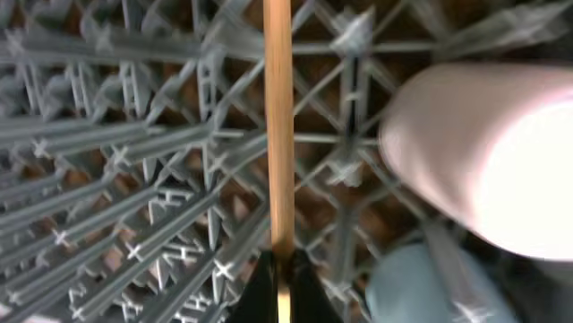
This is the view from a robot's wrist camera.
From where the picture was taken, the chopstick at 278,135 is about 8cm away.
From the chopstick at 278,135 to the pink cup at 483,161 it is 6cm.
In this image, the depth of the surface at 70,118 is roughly 23cm.
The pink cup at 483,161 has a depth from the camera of 8cm.
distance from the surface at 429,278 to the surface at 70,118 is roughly 28cm
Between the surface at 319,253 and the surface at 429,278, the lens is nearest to the surface at 429,278.
